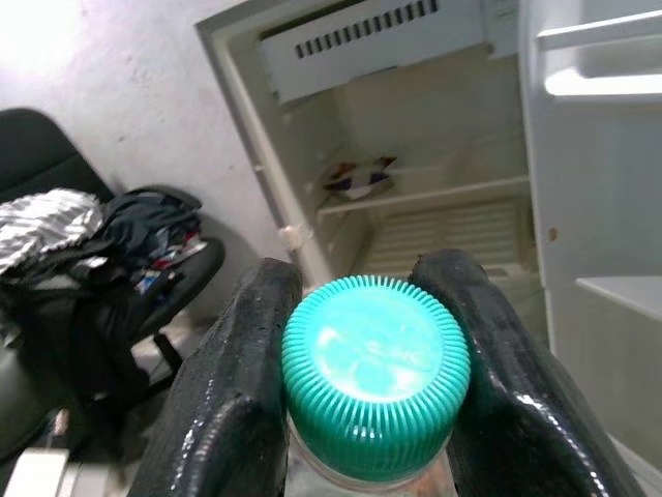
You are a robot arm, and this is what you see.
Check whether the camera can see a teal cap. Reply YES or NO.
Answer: YES.
